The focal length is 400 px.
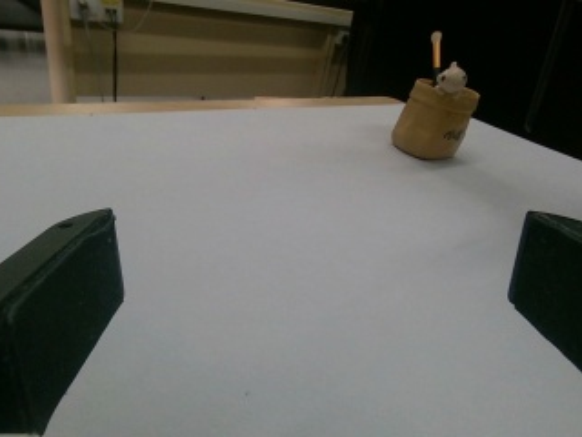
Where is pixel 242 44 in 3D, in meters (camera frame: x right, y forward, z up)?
(-0.209, 1.687, 0.751)

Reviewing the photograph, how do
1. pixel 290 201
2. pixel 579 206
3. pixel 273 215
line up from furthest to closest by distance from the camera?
pixel 579 206
pixel 290 201
pixel 273 215

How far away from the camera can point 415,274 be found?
0.267 metres

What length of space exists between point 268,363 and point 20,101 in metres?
2.537

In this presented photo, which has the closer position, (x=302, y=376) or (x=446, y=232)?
(x=302, y=376)

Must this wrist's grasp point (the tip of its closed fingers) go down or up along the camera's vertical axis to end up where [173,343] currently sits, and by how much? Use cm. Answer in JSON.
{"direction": "down", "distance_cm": 5.3}

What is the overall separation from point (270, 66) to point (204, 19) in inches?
15.23

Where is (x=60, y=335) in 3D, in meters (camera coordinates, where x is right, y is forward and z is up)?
(-0.039, 0.065, -0.020)

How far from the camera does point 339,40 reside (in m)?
1.869

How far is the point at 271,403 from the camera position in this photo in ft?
0.551

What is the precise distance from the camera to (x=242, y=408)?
0.535 ft

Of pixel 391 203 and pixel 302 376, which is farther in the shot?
pixel 391 203

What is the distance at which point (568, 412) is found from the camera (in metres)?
0.194

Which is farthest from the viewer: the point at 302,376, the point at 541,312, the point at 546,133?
the point at 546,133

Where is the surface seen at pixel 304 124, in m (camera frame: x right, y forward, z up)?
(0.016, 0.491, 0.117)

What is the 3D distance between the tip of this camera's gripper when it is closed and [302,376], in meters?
0.096

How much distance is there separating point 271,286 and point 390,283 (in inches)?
3.05

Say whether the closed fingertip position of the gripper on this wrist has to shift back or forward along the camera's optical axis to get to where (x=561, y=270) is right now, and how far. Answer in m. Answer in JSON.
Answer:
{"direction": "back", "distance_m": 0.031}

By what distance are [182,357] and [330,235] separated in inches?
5.63

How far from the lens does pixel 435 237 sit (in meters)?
0.313

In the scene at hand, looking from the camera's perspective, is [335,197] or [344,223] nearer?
[344,223]

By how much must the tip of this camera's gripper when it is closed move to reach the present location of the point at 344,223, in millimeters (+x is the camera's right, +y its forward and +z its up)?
(35, 192, 3)

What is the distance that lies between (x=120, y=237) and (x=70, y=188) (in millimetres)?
71

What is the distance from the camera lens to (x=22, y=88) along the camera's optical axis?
227.3 centimetres

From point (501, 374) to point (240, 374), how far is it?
13.4 cm

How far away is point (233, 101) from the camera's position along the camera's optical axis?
59.1 cm

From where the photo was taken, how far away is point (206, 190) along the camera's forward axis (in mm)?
309
